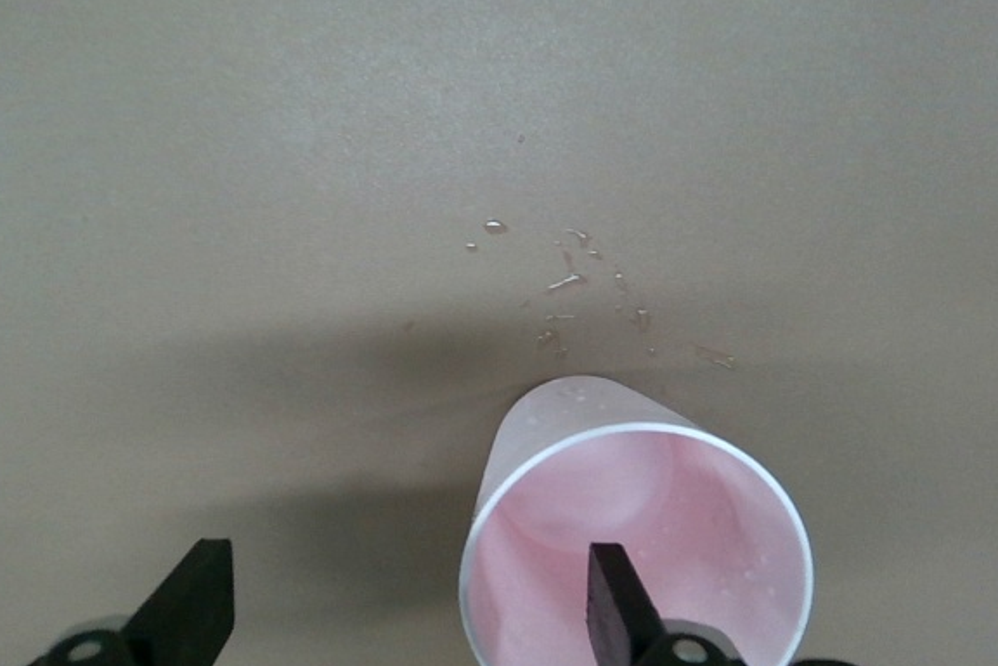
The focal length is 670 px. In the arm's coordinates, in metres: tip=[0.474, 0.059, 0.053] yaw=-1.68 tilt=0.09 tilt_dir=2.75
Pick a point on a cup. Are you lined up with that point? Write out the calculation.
Cup: at (709, 528)
Going straight down, the gripper lands at: (427, 466)
Offset right in the image ≈ 0.079 m
Offset up in the image ≈ -0.002 m
Image right, in the arm's axes = (cos(yaw), sin(yaw)) = (cos(-1.68), sin(-1.68)) = (-0.109, -0.994)
Image up, in the arm's axes = (-sin(yaw), cos(yaw)) = (0.994, -0.109)
Move = offset right * image right + offset up * image up = 0.079 * (-0.109, -0.994) + (-0.002) * (0.994, -0.109) = (-0.011, -0.078) m
Goal = tip + move = (0.474, 0.059) + (-0.011, -0.078) = (0.463, -0.019) m
Length of the move = sqrt((-0.011)^2 + (-0.078)^2) = 0.079 m
Lined up (within 0.02 m)? 0.079 >= 0.02, so no
